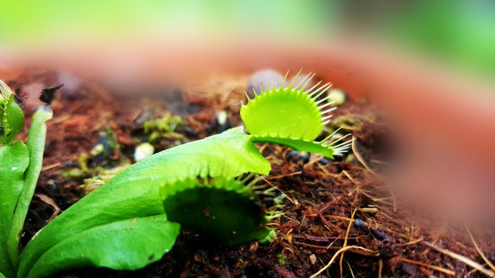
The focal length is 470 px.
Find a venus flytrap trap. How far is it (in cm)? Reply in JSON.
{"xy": [292, 118], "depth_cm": 8.2}
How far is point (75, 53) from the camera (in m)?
0.095
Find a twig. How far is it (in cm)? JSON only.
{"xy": [371, 171], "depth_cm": 9.5}
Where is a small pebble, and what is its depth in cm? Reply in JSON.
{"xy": [263, 81], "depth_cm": 11.0}
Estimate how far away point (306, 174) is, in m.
0.097
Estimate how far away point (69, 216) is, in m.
0.077
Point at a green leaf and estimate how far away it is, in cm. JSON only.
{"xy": [29, 176], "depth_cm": 8.6}
